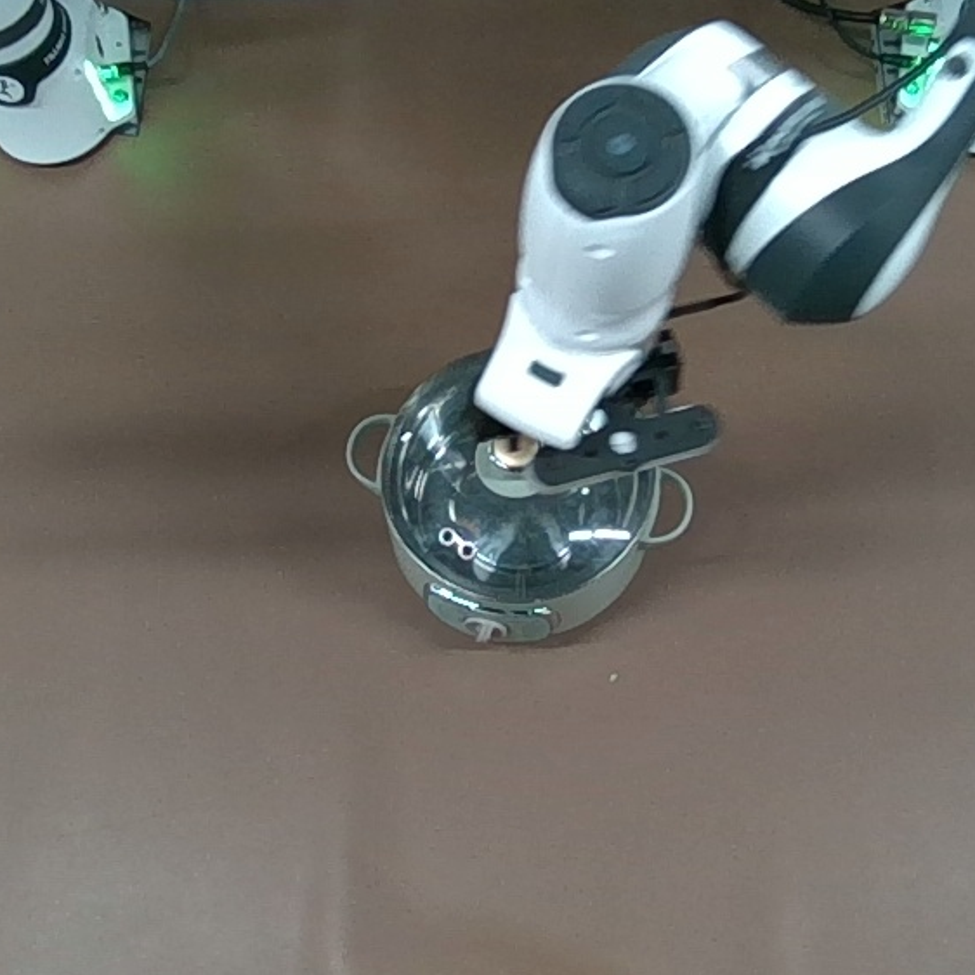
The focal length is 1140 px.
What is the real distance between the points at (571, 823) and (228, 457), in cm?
49.5
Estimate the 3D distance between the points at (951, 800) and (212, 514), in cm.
74.4
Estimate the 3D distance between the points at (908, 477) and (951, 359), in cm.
14.2
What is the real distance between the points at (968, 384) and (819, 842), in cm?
48.8
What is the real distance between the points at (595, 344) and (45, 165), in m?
0.91
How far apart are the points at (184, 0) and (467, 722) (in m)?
0.92
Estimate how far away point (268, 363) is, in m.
1.19
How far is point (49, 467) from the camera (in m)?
1.16
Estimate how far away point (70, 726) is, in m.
1.06
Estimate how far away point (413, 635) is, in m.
1.09
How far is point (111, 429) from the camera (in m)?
1.17
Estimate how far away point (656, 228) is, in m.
0.53
